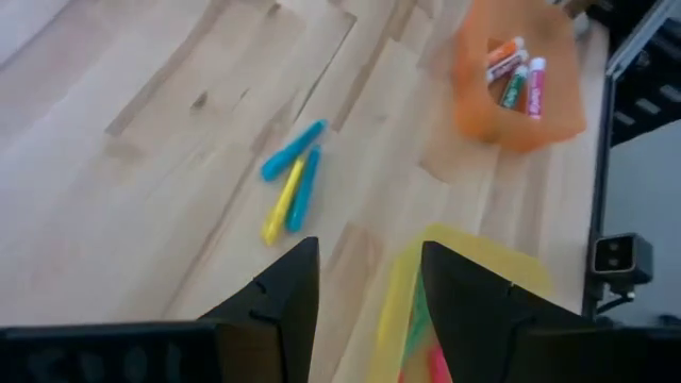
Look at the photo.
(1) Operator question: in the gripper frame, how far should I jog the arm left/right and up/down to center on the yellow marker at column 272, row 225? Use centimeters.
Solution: Left 7.2cm, down 7.0cm.
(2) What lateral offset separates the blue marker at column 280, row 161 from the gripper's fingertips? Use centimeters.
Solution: Left 6.9cm.
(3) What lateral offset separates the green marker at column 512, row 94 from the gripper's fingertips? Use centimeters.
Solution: Right 19.8cm.
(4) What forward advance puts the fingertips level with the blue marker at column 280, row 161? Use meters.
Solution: 0.211m.
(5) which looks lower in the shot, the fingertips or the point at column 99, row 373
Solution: The point at column 99, row 373.
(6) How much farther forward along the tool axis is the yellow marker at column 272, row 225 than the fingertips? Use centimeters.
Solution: 17.4cm.
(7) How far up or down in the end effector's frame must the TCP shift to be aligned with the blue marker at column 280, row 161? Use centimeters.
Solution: Down 2.3cm.
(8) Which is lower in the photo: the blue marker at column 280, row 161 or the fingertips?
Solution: The fingertips.
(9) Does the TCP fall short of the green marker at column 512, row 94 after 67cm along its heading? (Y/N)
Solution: N.
